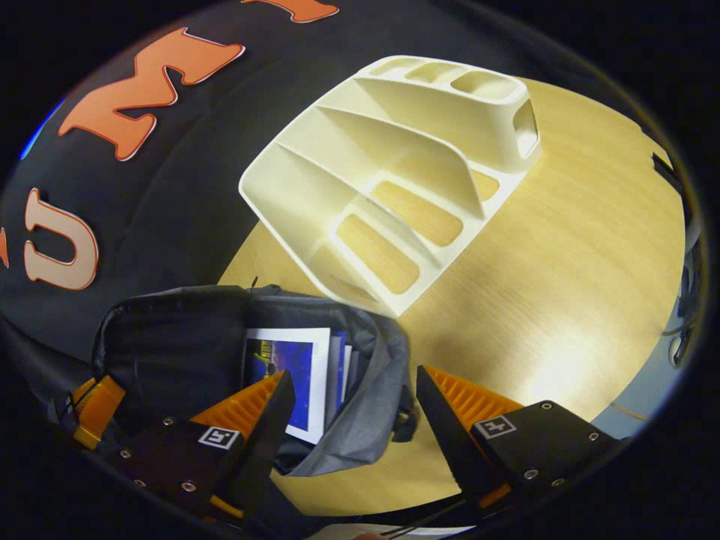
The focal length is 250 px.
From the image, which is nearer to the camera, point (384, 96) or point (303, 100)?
point (384, 96)

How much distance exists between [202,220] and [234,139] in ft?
0.78

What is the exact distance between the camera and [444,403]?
0.310ft

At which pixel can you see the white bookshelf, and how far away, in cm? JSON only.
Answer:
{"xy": [386, 188], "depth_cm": 36.6}

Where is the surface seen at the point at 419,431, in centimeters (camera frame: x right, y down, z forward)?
(7.8, 22.3, 22.5)

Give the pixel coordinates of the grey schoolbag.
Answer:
[177, 353]

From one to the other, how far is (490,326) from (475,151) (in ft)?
0.83

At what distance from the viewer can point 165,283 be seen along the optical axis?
0.51m

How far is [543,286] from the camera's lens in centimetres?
20.6

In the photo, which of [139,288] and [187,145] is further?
[139,288]

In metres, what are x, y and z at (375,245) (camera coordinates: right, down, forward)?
(0.023, -0.040, 0.349)

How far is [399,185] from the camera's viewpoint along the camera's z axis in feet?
1.16

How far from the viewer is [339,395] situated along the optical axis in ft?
0.86

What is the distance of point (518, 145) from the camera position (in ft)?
0.65

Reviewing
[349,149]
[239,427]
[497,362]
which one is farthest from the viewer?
[349,149]

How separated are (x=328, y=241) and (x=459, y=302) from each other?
232mm

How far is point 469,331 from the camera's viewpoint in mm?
245

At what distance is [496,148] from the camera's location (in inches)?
8.55

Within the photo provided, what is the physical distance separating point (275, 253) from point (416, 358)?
15.63 inches
